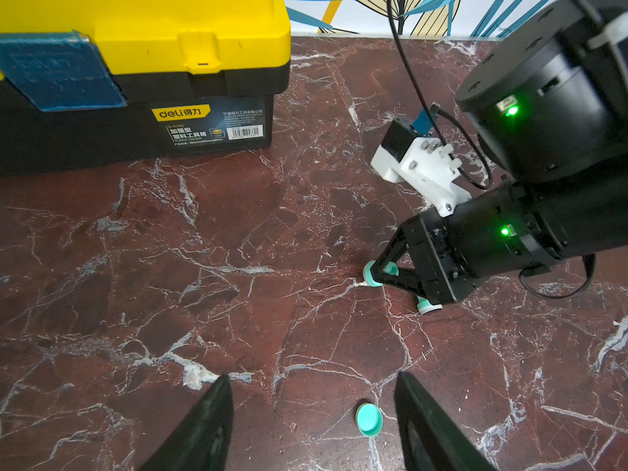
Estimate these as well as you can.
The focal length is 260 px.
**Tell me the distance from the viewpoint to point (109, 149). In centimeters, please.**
Estimated at 29.1 cm.

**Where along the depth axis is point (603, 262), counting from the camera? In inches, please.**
That's 15.2 in.

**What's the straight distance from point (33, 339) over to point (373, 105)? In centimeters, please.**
~49.0 cm

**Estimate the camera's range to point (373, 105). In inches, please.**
It's roughly 16.5 in from the lens.

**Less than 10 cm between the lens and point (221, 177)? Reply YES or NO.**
NO

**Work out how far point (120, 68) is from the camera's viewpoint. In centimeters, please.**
Estimated at 20.4 cm.

